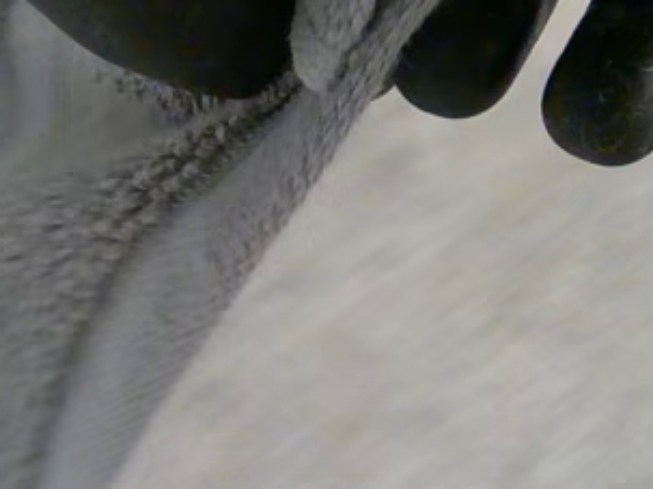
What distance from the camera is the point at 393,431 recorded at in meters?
0.561

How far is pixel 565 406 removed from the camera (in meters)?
0.548

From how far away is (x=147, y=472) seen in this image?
22.84 inches

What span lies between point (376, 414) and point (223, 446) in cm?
10.3

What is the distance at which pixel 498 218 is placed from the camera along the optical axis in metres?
0.561

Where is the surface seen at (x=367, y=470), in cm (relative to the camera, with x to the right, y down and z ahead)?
(2.7, 14.5, 56.2)

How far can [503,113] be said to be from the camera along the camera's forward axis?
0.566 m

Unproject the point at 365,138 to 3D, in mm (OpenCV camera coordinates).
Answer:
(27, -73, 578)

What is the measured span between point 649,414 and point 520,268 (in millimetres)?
121

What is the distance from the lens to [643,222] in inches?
21.62

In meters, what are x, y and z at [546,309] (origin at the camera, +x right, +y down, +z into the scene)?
(0.142, 0.041, 0.554)

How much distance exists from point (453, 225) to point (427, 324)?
6.7 cm

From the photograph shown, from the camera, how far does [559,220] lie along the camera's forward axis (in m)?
0.557

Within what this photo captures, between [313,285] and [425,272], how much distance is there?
0.246 ft

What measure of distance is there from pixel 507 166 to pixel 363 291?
12.7 cm

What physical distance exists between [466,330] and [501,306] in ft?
0.089

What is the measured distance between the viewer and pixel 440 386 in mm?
559

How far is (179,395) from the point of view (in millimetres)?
581
